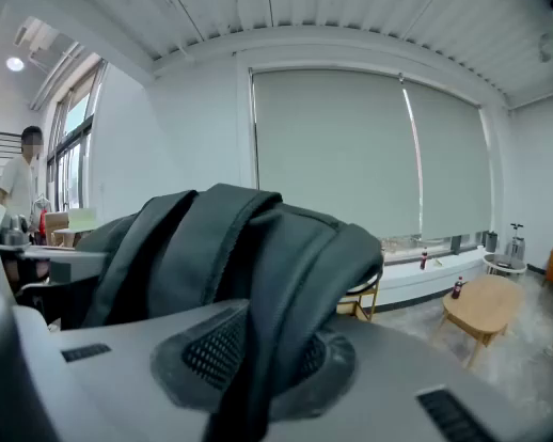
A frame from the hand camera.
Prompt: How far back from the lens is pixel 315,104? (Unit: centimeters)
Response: Its depth is about 137.2 cm.

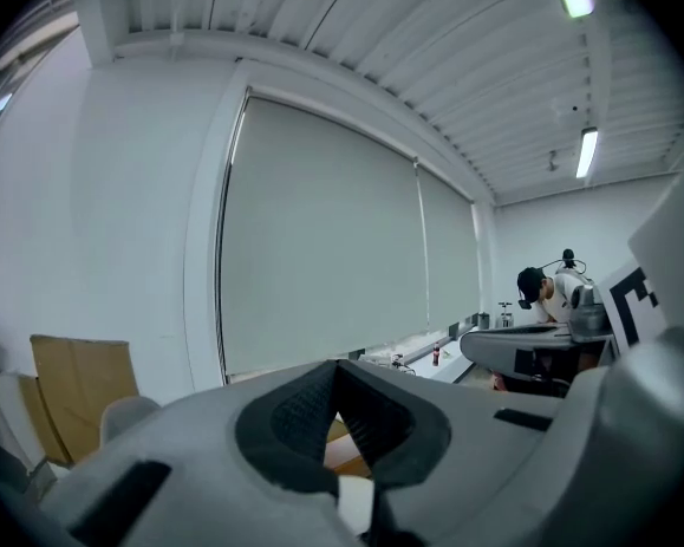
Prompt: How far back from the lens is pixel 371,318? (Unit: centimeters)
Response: Its depth is about 126.8 cm.

